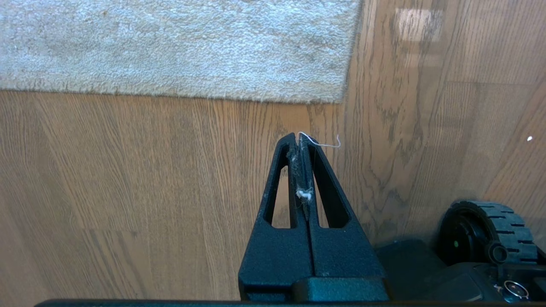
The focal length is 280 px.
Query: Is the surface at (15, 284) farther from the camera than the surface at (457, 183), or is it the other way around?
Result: surface at (15, 284)
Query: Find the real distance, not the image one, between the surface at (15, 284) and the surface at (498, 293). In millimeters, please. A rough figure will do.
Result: 943
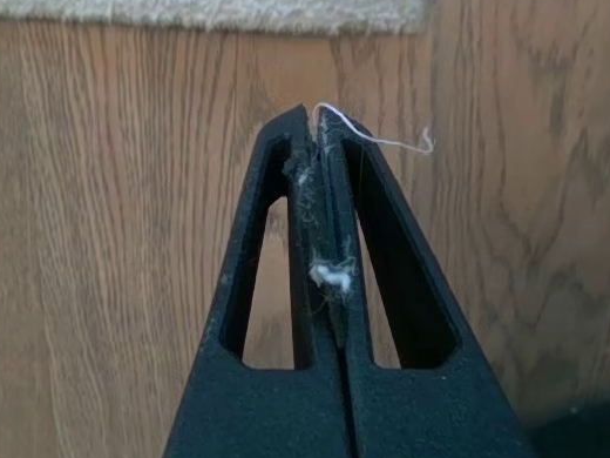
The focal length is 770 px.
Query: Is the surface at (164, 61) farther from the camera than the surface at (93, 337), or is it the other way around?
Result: surface at (93, 337)
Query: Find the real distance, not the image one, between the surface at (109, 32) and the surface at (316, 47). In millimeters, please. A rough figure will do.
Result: 122
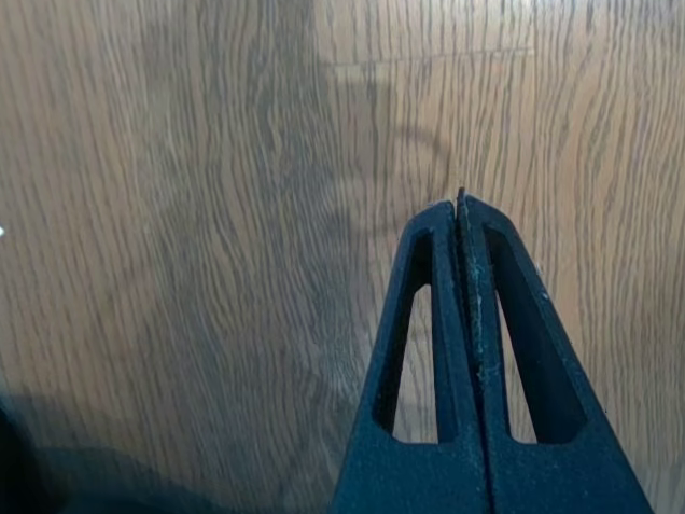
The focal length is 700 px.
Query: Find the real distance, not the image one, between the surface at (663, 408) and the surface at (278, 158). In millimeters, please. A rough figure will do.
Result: 324
